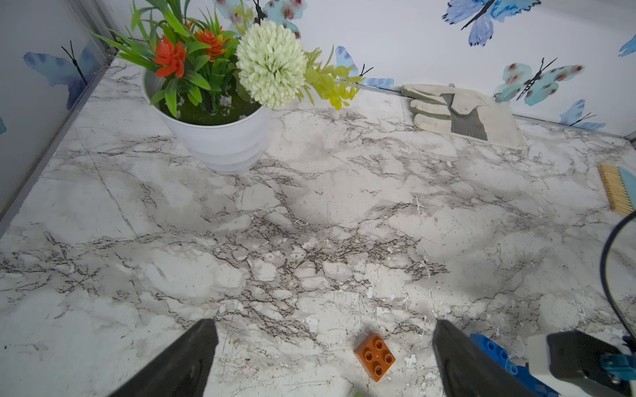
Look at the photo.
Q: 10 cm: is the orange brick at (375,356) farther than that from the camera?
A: Yes.
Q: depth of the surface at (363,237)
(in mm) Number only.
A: 317
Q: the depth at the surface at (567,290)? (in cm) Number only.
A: 33.5
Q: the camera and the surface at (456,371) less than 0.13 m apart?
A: Yes.
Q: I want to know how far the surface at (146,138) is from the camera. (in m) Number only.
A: 0.323
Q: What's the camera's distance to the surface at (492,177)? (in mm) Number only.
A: 399
